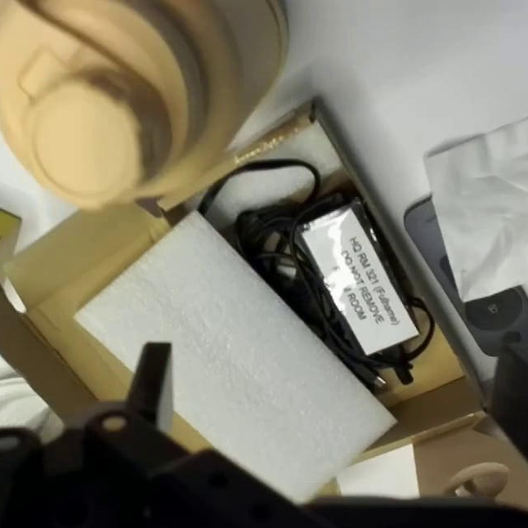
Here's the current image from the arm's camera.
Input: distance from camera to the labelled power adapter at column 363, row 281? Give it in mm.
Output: 402 mm
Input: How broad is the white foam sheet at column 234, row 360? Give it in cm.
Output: 11.2 cm
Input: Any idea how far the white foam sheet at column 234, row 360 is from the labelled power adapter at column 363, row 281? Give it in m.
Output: 0.109 m
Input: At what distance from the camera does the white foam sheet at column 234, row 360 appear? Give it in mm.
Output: 439 mm
